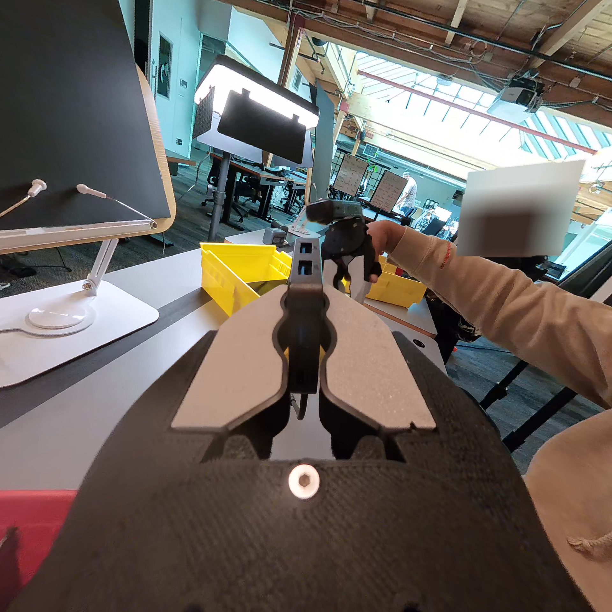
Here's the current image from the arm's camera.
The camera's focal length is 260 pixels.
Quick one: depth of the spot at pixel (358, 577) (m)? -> It's 0.039 m away.
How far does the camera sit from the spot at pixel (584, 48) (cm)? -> Depth: 324.7 cm.
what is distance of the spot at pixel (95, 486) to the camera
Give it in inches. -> The spot at pixel (95, 486) sits about 2.1 in away.
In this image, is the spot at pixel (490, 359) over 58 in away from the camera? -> Yes.
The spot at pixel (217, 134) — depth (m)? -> Somewhere near 0.666 m.
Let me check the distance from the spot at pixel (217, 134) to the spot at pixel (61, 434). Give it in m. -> Roughly 0.703 m in a straight line.
